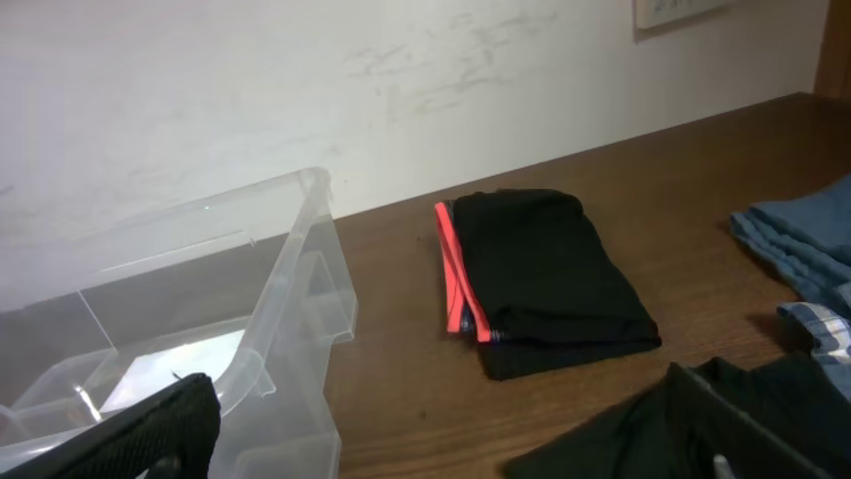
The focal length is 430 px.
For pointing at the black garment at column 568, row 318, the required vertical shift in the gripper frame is down.
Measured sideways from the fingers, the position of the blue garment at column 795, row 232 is 29 centimeters right.
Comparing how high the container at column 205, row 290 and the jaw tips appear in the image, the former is higher.
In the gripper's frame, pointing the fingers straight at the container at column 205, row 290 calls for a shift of 22 centimeters left and 16 centimeters down.
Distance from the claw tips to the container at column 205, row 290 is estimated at 41 centimeters.
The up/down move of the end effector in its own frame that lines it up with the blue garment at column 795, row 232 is 6 centimeters down.
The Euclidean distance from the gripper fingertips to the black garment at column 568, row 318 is 23 centimeters.
